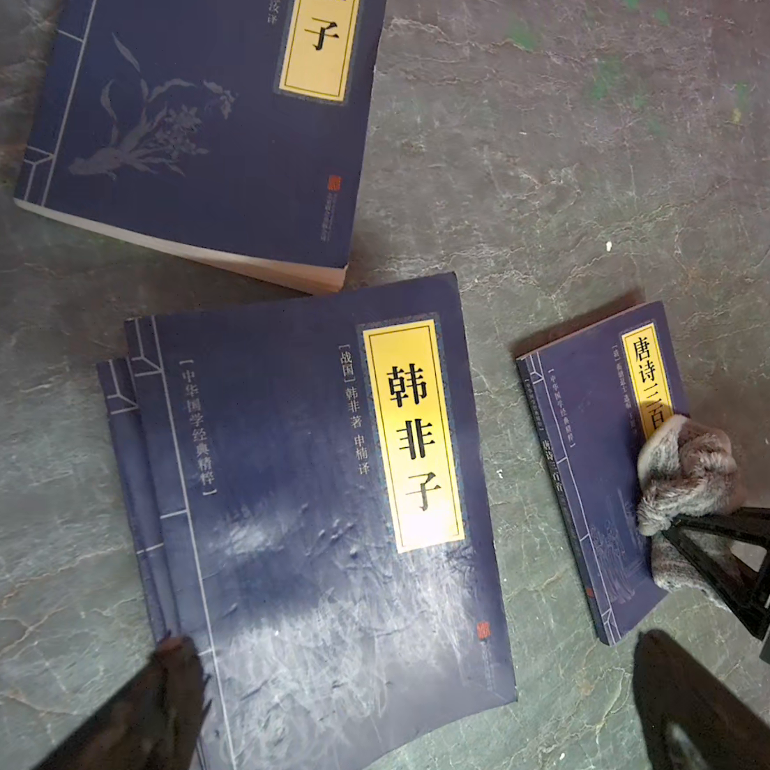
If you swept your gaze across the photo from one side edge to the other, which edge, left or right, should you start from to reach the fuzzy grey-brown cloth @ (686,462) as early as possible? right
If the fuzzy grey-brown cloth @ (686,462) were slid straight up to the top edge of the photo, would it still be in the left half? no
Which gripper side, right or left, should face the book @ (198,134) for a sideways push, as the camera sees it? left
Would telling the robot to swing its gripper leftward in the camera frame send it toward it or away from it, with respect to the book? toward it
